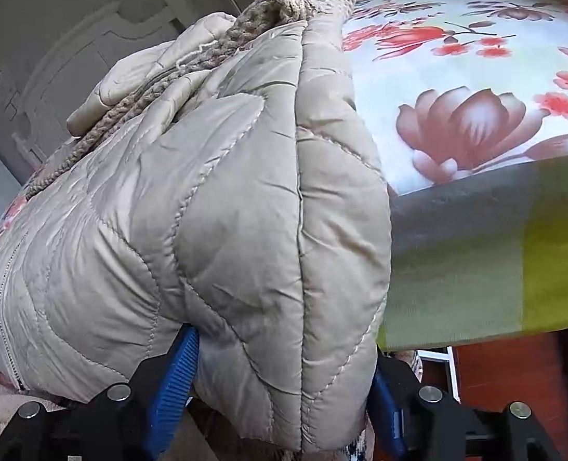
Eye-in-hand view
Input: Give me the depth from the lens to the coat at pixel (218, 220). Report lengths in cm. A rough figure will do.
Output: 8 centimeters
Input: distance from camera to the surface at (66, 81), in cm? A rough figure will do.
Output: 129 centimeters
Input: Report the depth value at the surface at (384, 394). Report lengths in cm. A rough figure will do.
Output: 7 centimeters
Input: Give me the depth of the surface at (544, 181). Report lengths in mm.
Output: 64 millimeters
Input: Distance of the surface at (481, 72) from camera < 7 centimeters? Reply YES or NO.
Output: NO
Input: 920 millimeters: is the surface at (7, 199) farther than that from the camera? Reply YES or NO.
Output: YES
